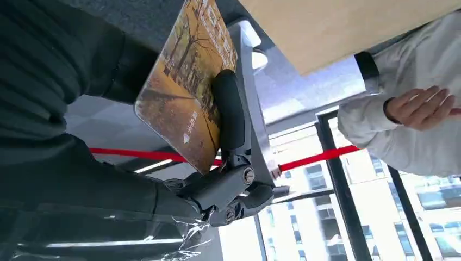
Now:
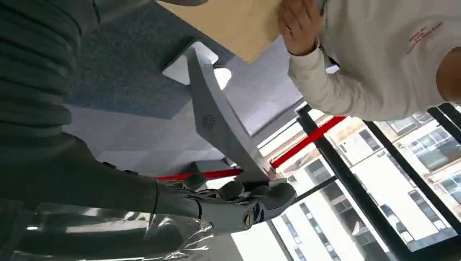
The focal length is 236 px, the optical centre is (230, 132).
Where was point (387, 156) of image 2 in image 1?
[387, 183]
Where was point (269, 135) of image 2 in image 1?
[280, 127]
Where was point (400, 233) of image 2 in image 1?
[372, 255]
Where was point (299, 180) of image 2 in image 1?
[294, 177]
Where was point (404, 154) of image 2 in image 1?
[407, 187]
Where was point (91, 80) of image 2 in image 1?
[125, 28]
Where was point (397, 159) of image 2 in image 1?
[398, 189]
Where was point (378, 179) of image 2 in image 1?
[371, 202]
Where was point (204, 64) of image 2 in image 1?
[245, 46]
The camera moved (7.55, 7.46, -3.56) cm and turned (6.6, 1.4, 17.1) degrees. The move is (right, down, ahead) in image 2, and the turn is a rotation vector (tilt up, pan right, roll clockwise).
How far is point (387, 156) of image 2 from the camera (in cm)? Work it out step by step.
Same point in image 1: (387, 183)
Lens distortion: small
Corrected for the turn = (387, 183) rotated by (-6.6, -1.4, -17.1) degrees = (394, 162)
Disparity in x = 394 - 387 = 7 px, too small to triangulate
Estimated depth ≈ 289.2 cm
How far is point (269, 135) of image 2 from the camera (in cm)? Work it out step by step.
Same point in image 1: (280, 127)
Lens distortion: small
Corrected for the turn = (280, 127) rotated by (-6.6, -1.4, -17.1) degrees = (274, 140)
Disparity in x = 274 - 269 = 5 px, too small to triangulate
Estimated depth ≈ 340.7 cm
